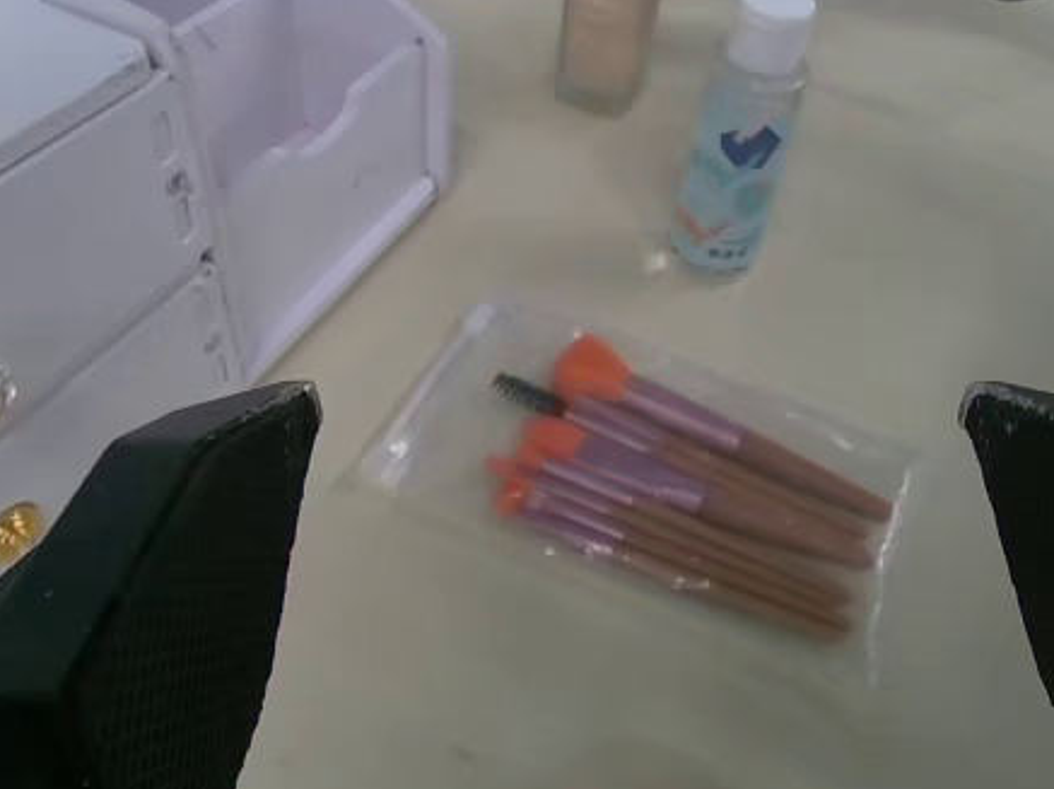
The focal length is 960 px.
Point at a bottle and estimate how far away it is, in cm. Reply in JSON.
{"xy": [744, 131], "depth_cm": 29.5}
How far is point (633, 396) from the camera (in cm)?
29.3
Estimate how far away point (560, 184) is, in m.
0.372
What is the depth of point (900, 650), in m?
0.246
